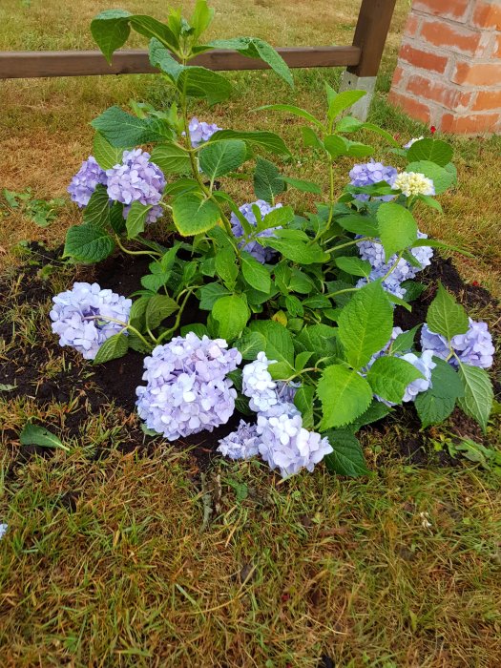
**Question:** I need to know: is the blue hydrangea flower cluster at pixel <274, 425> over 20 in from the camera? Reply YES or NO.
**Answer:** YES

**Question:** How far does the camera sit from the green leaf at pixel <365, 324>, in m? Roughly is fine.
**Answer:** 1.30 m

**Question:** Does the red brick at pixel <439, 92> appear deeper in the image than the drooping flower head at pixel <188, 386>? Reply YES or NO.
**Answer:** YES

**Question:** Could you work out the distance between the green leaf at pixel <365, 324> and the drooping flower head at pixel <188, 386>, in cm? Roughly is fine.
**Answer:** 28 cm

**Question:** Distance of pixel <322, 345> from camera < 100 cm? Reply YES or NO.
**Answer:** NO

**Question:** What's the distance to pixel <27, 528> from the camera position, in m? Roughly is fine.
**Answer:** 1.26 m

